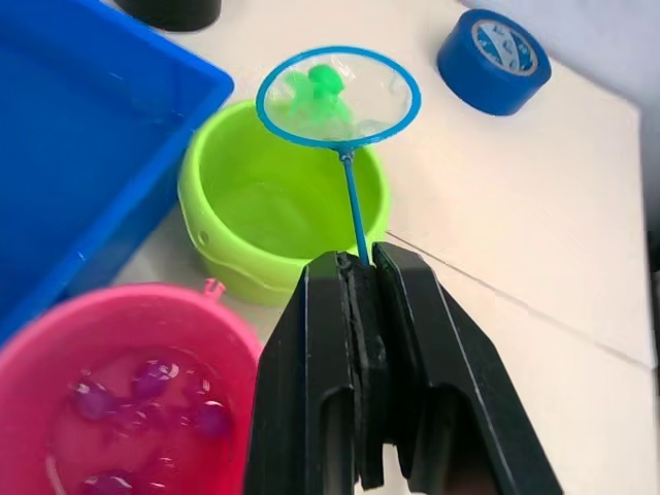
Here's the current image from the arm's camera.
What's the distance from my viewpoint to the surface at (207, 317)?
It's 18.1 cm away.
Looking at this photo, is the surface at (147, 246) or the surface at (471, 44) farther from where the picture was taken?
Farther: the surface at (471, 44)
What's the depth to the surface at (301, 88)?
Approximately 19.3 cm.
Is it the surface at (629, 185) or the surface at (631, 271) that's closer to the camera?
Should be the surface at (631, 271).
What's the distance between the surface at (291, 105) and the surface at (147, 246)?
Around 13.3 cm, point to point.
Give me the range from the camera to the surface at (291, 105).
I'd estimate 18.8 cm.
How far is the surface at (471, 44) from the surface at (301, 88)?
Roughly 28.3 cm in a straight line.
Estimate the real-world distance between the surface at (629, 185) and the surface at (207, 317).
Roughly 50.9 cm.
